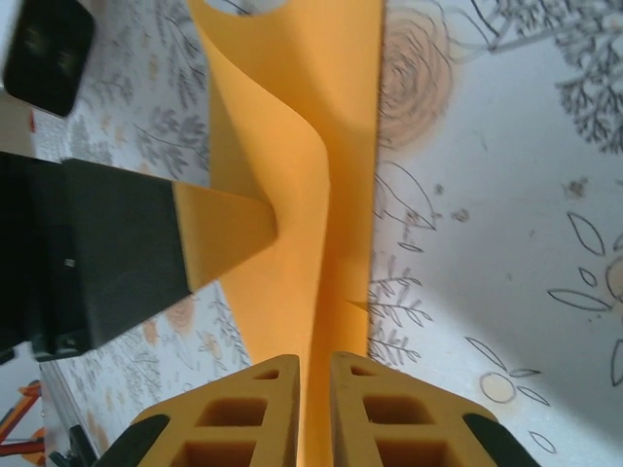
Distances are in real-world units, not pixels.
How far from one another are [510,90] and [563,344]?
0.060m

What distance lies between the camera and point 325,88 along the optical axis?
0.414 ft

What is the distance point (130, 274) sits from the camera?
11.7 centimetres

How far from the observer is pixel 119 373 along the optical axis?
0.319m

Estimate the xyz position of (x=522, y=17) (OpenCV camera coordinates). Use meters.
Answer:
(0.047, -0.048, 0.085)

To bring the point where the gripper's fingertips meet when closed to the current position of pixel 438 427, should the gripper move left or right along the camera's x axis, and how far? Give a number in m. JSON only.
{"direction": "right", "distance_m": 0.019}

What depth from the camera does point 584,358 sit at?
0.084 m

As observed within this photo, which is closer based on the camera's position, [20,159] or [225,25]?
[20,159]

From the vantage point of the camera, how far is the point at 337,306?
5.21 inches

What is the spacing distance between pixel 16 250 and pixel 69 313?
25 millimetres

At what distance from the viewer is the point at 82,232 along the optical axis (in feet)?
0.376

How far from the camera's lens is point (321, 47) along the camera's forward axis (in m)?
0.125

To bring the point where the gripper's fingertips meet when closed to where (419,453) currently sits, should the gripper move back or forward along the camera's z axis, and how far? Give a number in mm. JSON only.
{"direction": "back", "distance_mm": 33}

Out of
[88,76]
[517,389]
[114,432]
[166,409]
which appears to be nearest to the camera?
[166,409]

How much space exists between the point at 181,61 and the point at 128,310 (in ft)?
0.442

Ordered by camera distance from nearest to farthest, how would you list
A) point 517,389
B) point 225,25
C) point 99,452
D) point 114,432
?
point 517,389
point 225,25
point 114,432
point 99,452

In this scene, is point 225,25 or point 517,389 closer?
point 517,389

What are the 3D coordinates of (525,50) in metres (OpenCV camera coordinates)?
(0.048, -0.041, 0.086)

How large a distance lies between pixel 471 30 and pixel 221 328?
6.42 inches

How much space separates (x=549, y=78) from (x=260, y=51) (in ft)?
0.328

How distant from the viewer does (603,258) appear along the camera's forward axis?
0.261ft

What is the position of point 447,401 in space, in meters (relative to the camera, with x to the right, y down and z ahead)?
(0.024, 0.030, 0.068)

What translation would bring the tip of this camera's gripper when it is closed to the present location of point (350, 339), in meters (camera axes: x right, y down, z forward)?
(0.012, 0.002, 0.037)

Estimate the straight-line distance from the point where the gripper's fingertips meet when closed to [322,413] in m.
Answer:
0.060

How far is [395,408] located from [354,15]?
0.354 feet

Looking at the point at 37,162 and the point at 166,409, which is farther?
the point at 37,162

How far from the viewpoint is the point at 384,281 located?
12.0cm
